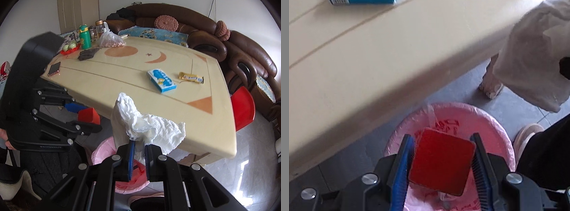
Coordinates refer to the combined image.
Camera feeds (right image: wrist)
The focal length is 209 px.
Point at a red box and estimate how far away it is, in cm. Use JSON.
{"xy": [441, 164], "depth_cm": 9.7}
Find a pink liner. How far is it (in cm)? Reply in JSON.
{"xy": [490, 128], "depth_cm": 42.5}
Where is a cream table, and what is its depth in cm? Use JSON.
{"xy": [307, 74], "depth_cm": 23.5}
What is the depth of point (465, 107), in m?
0.43
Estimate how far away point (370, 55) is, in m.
0.25
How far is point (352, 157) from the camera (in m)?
0.63
